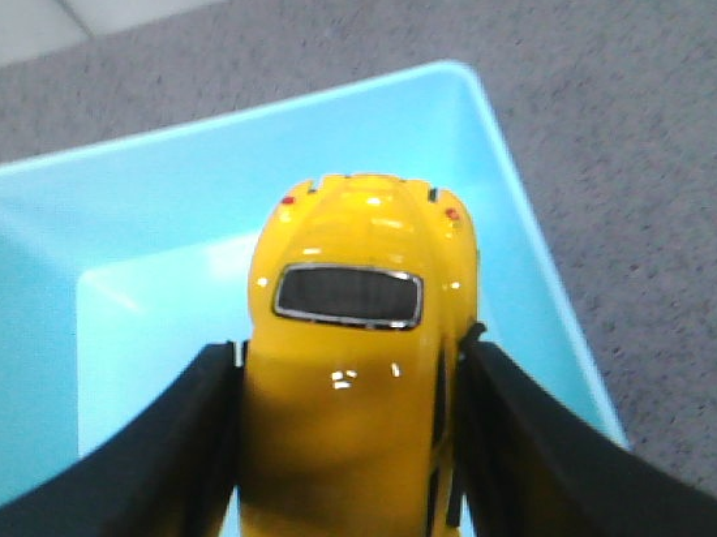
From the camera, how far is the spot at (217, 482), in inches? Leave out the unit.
4.0
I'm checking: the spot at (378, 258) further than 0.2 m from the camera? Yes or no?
No.
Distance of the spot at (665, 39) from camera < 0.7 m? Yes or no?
Yes.
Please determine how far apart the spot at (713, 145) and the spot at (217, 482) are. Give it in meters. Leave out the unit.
0.350
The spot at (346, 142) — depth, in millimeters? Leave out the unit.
299
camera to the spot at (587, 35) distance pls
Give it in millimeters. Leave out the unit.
392
